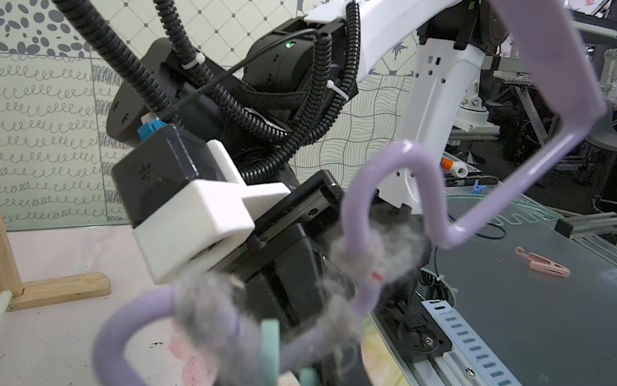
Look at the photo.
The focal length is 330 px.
(1) Check whether the distance from the camera to point (528, 344) is below 390 mm.
Solution: no
(2) farther from camera: point (478, 320) or point (28, 300)?
Solution: point (478, 320)
(3) Farther one, point (300, 74) or point (177, 90)?
Solution: point (300, 74)
(4) For this photo, is point (47, 212) or point (292, 288) closer to the camera?
Solution: point (292, 288)
(5) Now find how far point (177, 90) is from point (47, 212).
Solution: around 595 mm
